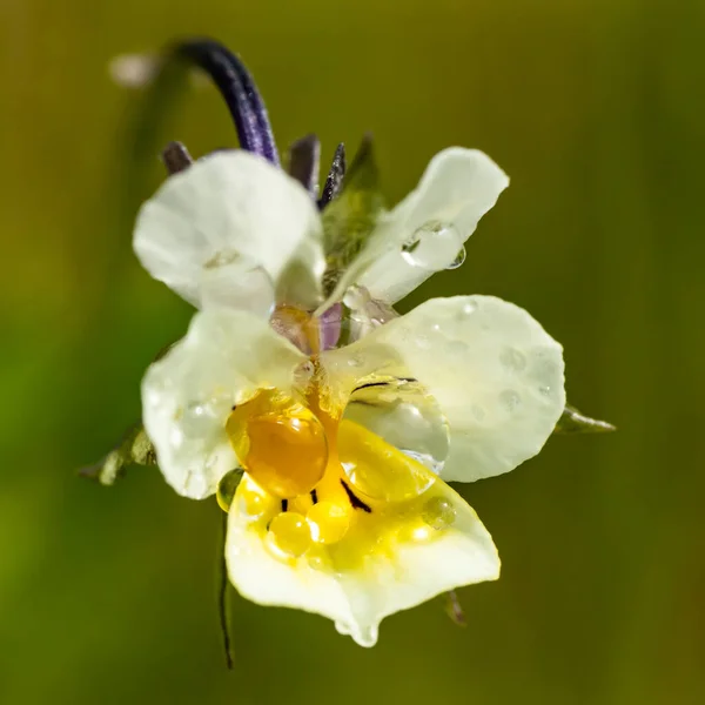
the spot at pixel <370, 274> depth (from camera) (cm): 4.2
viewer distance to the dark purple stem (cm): 5.0
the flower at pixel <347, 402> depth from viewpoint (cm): 4.3
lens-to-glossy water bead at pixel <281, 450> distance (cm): 4.0
